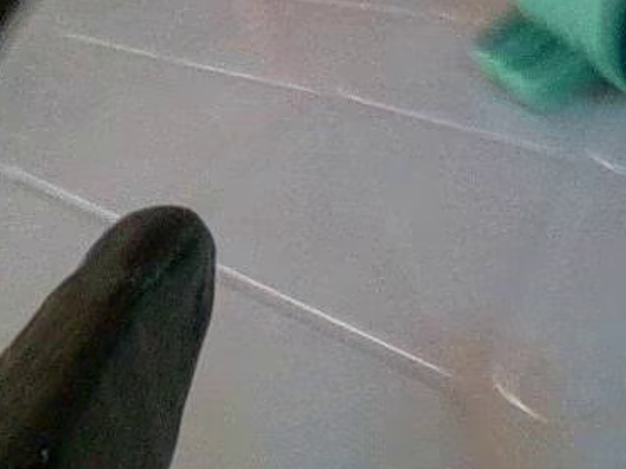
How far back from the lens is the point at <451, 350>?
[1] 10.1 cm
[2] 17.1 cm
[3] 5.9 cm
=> 2
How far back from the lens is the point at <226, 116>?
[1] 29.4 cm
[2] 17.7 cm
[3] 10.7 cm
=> 1
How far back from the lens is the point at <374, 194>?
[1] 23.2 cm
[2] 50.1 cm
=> 1
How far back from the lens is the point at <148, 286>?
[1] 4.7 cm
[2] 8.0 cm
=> 2
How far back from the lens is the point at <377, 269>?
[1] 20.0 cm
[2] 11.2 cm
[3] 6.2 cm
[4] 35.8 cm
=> 1
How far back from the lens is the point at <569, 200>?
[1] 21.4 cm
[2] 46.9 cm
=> 1
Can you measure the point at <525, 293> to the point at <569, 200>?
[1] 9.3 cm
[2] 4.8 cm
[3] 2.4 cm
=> 2
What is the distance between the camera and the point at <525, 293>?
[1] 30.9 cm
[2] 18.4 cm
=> 2
